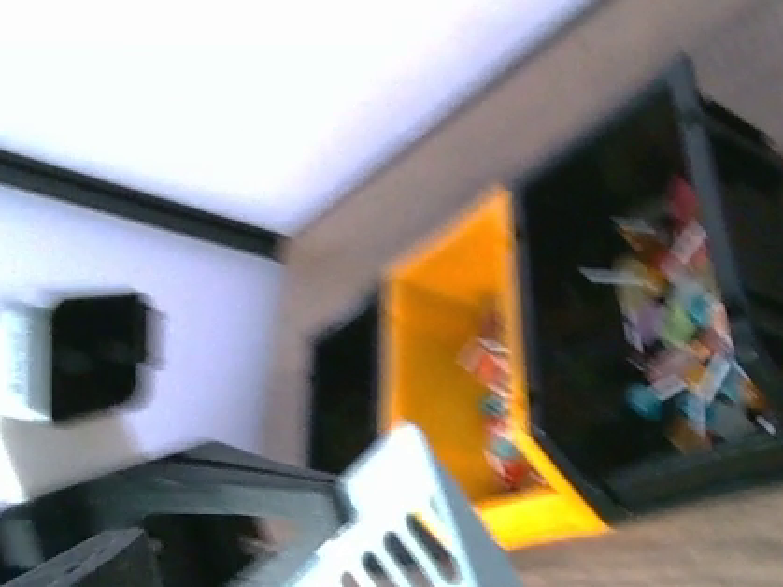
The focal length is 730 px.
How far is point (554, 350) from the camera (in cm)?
35.5
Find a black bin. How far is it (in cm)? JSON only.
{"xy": [600, 376], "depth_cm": 37.0}
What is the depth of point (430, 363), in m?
0.461
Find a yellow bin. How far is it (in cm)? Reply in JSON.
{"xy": [438, 290], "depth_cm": 48.2}
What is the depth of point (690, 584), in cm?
34.1
